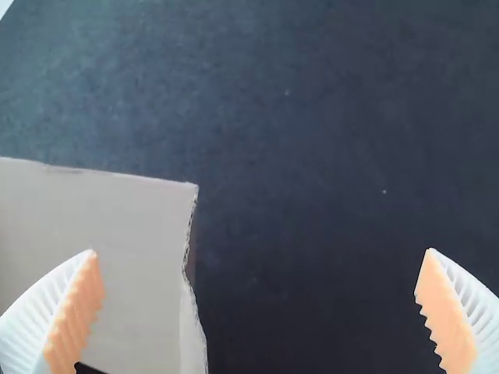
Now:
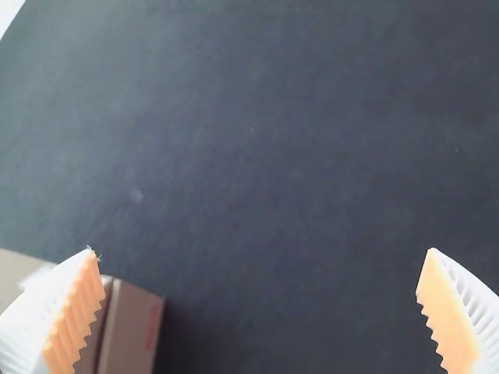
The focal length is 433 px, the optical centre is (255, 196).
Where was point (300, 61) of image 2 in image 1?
[442, 103]
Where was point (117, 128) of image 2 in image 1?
[185, 147]
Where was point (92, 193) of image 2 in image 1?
hidden
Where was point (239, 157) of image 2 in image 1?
[362, 231]
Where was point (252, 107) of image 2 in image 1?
[381, 158]
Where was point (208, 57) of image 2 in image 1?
[321, 65]
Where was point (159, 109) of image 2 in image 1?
[250, 131]
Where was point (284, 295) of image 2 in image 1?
out of view
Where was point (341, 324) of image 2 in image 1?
out of view
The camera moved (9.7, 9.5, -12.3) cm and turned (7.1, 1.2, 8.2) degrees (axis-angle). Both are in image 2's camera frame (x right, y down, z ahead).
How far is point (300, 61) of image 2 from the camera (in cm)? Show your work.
Same point in image 1: (442, 103)
Lens distortion: too large to triangulate
Estimated depth ≈ 48.0 cm
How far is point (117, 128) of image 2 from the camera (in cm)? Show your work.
Same point in image 1: (185, 147)
Lens distortion: too large to triangulate
Estimated depth ≈ 49.5 cm
